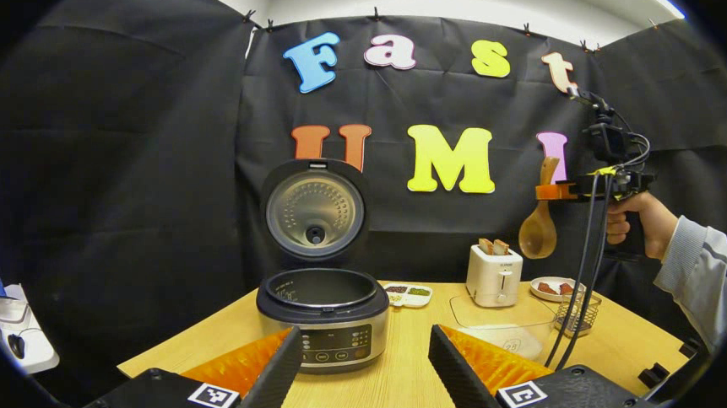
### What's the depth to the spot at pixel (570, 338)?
around 38.3 cm

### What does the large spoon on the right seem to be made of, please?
Wood

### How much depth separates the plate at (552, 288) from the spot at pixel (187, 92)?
around 10.1 cm

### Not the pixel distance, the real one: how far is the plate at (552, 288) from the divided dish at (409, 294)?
around 46.5 cm

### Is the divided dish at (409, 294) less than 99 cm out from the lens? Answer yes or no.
yes

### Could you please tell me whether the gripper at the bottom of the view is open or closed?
Open

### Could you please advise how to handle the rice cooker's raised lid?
Push it down gently from the top until it latches, keeping the gripper's fingers clear of the rim.

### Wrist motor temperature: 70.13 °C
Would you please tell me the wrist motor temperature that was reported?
70.13 °C

